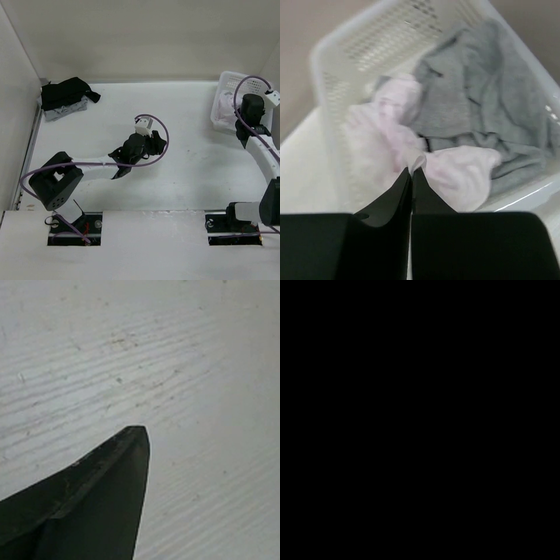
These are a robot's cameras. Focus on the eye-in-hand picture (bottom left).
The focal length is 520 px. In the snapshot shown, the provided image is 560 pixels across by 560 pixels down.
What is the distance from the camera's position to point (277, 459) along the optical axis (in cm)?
27.7

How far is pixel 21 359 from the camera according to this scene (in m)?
0.250

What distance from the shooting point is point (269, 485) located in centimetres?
27.3

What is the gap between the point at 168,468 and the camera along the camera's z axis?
258 mm

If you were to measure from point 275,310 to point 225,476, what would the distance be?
0.350 feet

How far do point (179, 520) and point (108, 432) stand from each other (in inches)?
2.13

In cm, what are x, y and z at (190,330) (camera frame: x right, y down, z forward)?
(2.8, -4.9, 28.0)

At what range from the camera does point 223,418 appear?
0.898 feet

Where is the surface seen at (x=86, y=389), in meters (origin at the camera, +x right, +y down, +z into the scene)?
(-0.024, -0.015, 0.256)

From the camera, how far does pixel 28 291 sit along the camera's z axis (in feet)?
0.848

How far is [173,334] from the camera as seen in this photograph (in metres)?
0.276

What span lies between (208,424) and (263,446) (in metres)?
0.034

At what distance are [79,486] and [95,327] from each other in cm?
17.3

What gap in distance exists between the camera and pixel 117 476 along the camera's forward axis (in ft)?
0.390

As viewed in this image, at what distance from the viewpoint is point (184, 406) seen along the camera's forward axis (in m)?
0.269

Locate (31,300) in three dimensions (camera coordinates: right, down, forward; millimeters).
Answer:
(-51, -57, 258)

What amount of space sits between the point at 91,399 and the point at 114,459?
0.140m

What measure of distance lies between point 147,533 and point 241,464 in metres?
0.061
